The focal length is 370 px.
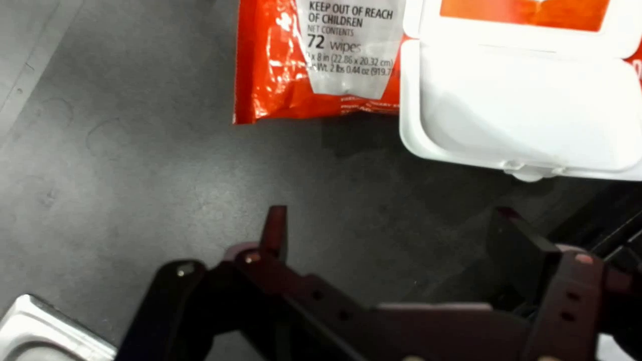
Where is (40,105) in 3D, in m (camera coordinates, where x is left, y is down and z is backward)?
(0.178, -0.048, -0.234)

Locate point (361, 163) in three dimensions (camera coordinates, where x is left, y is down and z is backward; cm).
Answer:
(-2.5, -1.1, -23.3)

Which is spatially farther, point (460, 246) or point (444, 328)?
point (460, 246)

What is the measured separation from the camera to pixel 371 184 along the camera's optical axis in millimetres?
236

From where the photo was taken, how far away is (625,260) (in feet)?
0.624

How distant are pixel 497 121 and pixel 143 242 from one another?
22.9 centimetres

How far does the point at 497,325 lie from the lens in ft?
0.296

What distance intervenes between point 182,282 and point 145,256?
0.175m

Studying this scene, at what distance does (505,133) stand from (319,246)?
0.136 metres

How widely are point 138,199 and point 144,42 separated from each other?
0.327ft

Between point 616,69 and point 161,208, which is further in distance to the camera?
point 161,208

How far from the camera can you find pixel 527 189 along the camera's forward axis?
232mm

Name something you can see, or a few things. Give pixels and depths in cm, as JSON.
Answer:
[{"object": "packet", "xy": [281, 65], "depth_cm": 18.4}]

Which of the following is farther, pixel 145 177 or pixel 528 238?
pixel 145 177

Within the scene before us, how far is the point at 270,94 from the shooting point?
193mm

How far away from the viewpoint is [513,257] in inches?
5.53

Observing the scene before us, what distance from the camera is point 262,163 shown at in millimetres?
236

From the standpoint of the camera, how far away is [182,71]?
22.5cm
